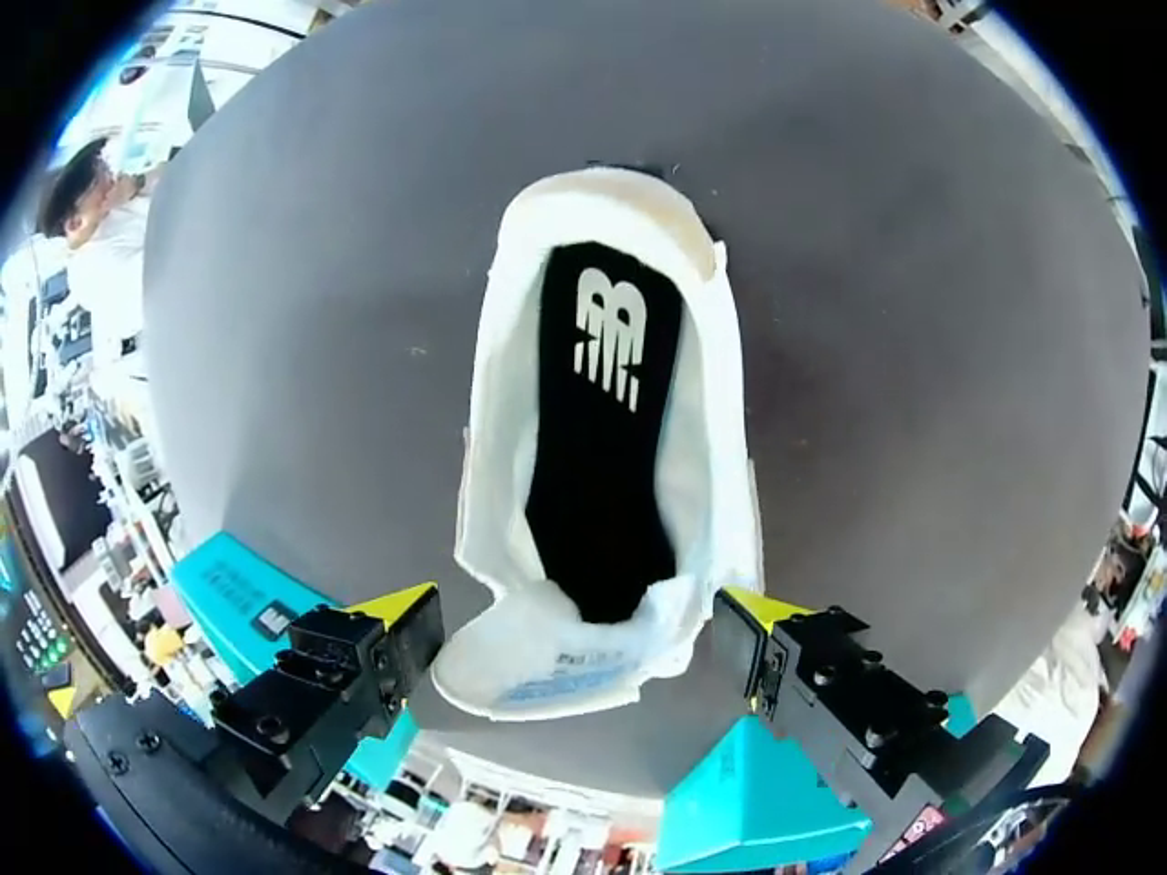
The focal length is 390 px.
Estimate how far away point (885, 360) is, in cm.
16.0
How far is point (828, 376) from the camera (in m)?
0.173
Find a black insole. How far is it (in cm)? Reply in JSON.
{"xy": [609, 310], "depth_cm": 15.0}
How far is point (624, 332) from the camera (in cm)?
15.2
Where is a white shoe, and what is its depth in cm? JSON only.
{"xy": [609, 369], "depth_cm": 16.0}
